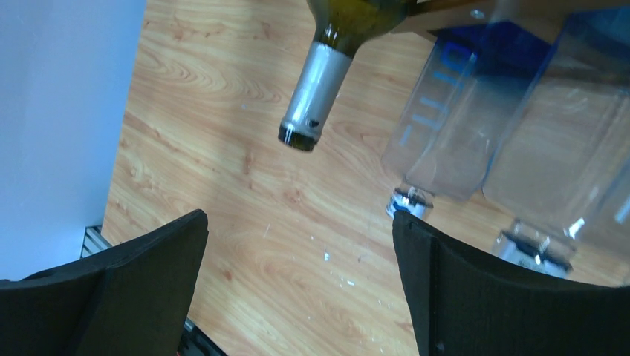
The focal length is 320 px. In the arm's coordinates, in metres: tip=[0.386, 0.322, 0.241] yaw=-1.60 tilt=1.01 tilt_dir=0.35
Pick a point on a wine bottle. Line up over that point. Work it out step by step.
Wine bottle: pixel (317, 75)
Spot straight below the gripper: (411, 201)
Gap right in the picture ≈ -0.018 m
Gap up in the picture ≈ 0.086 m
Picture right, in the arm's axes = (cos(yaw), sin(yaw)) = (cos(-1.60), sin(-1.60)) = (-0.029, -1.000)
Picture up, in the arm's axes = (-sin(yaw), cos(yaw)) = (1.000, -0.029)
Move = gap right * picture right + gap up * picture up = -0.018 * (-0.029, -1.000) + 0.086 * (1.000, -0.029) = (0.087, 0.016) m
Target = tip + move = (0.386, 0.322) + (0.087, 0.016) = (0.473, 0.338) m
Length of the move = sqrt(0.087^2 + 0.016^2) = 0.088 m
Lined up before moving (within 0.02 m)? 0.088 >= 0.02, so no
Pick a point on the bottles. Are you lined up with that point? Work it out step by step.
Bottles: pixel (453, 118)
Spot straight below the gripper: (411, 201)
Gap right in the picture ≈ 0.051 m
Gap up in the picture ≈ 0.069 m
Picture right, in the arm's axes = (cos(yaw), sin(yaw)) = (cos(-1.60), sin(-1.60)) = (-0.029, -1.000)
Picture up, in the arm's axes = (-sin(yaw), cos(yaw)) = (1.000, -0.029)
Move = gap right * picture right + gap up * picture up = 0.051 * (-0.029, -1.000) + 0.069 * (1.000, -0.029) = (0.068, -0.053) m
Target = tip + move = (0.386, 0.322) + (0.068, -0.053) = (0.454, 0.269) m
Length of the move = sqrt(0.068^2 + (-0.053)^2) = 0.086 m
Lined up (within 0.02 m)? 0.086 >= 0.02, so no
